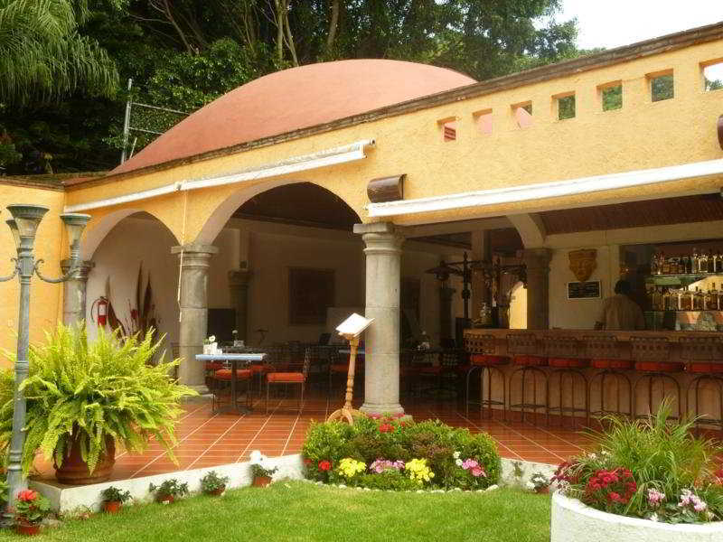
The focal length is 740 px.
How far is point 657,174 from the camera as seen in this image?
5.86 metres

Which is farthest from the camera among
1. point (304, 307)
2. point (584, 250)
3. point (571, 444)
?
point (304, 307)

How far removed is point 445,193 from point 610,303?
3686 millimetres

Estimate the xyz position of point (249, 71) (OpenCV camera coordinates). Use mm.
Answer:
(-3155, -5633, 21016)

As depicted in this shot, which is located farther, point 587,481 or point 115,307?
point 115,307

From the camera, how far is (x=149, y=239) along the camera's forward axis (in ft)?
46.6

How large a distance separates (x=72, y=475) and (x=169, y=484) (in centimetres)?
69

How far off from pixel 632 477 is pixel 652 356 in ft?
14.2

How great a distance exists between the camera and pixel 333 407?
978 cm

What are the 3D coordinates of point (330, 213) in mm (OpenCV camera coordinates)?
(-657, -1209, 15664)

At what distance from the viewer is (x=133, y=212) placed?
460 inches

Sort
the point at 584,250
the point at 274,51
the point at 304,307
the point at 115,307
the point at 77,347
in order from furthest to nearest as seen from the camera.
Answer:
the point at 274,51 > the point at 304,307 > the point at 115,307 > the point at 584,250 > the point at 77,347

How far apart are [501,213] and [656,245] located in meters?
4.52

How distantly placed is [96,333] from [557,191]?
9.67m

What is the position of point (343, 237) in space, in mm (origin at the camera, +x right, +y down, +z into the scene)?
(-400, -769, 16859)

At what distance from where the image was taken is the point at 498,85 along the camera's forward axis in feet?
23.2

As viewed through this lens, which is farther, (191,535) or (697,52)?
(697,52)

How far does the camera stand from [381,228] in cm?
795

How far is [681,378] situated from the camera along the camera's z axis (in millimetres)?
7852

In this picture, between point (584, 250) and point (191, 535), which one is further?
point (584, 250)

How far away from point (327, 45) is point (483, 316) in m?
12.9

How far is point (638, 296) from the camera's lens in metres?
11.2

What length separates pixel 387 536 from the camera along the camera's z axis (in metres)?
4.61
